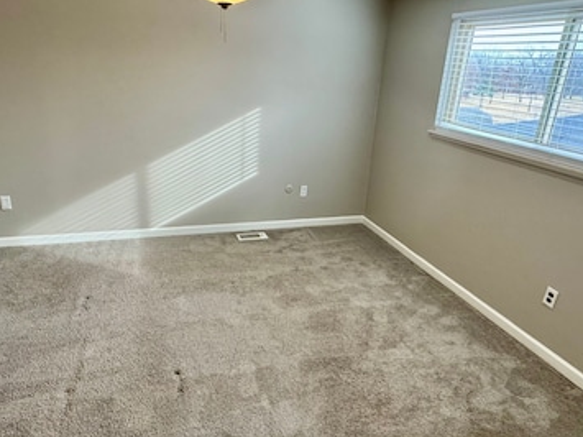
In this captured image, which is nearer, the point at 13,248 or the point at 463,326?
the point at 463,326

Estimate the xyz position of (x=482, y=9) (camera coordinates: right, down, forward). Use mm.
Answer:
(1279, -1413, 2842)

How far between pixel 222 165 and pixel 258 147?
1.21ft

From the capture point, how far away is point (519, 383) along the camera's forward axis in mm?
2282

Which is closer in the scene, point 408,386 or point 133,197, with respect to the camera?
point 408,386

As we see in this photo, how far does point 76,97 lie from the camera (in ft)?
10.5

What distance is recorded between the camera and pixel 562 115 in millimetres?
2395

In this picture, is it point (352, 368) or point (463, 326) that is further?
point (463, 326)

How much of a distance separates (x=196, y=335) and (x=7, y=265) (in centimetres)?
173

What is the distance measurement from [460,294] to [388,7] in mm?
2583

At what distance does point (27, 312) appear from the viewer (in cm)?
257

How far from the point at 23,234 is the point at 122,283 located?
1.15 metres

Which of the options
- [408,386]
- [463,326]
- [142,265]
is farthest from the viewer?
[142,265]

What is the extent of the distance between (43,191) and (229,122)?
63.4 inches

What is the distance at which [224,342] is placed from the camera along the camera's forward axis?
2.43 m

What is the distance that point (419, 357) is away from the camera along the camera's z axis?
2.43 m

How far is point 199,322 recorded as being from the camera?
2590 millimetres

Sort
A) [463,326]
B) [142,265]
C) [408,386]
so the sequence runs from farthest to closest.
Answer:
1. [142,265]
2. [463,326]
3. [408,386]

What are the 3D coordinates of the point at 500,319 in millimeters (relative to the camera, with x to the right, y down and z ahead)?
(1346, 650, 2785)

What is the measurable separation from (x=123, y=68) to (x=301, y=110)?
1540 millimetres

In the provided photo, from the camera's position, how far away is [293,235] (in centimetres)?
402

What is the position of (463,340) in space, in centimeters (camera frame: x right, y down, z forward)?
(104, 74, 261)

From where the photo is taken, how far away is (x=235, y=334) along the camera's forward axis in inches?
98.6
